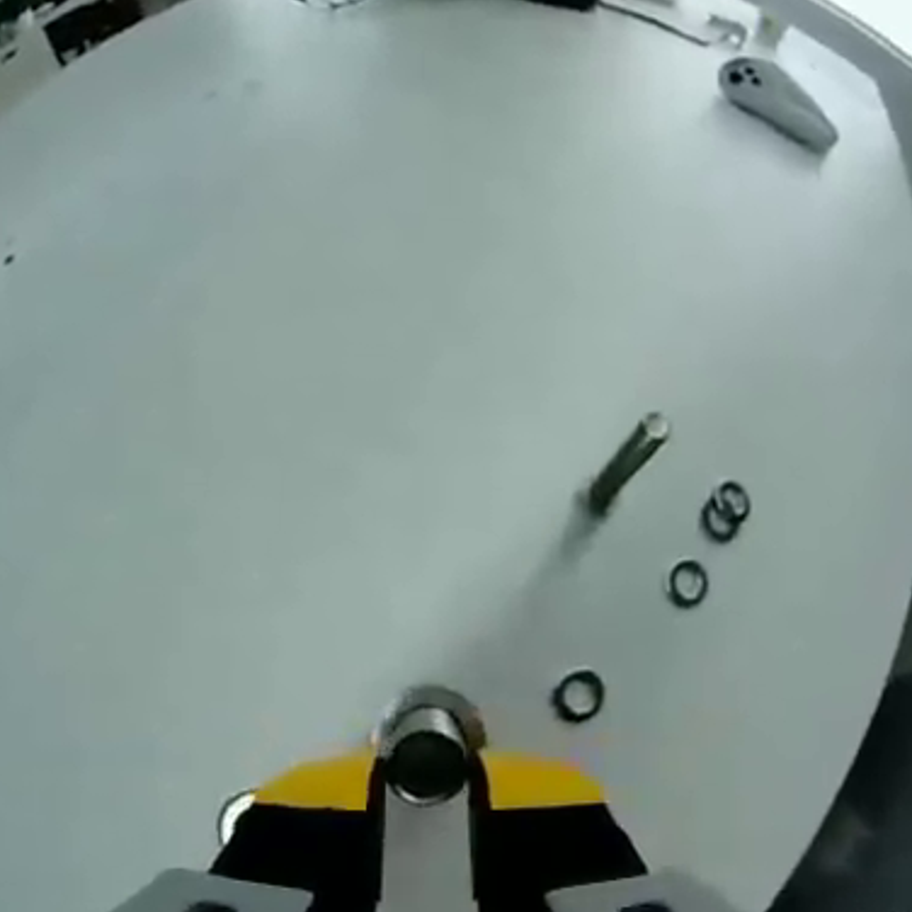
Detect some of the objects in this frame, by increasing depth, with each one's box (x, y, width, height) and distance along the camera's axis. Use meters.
1. metal bolt: [585, 412, 84, 107], 0.133 m
2. black ring: [667, 560, 41, 49], 0.179 m
3. black ring: [701, 497, 41, 46], 0.186 m
4. black ring: [711, 480, 41, 46], 0.189 m

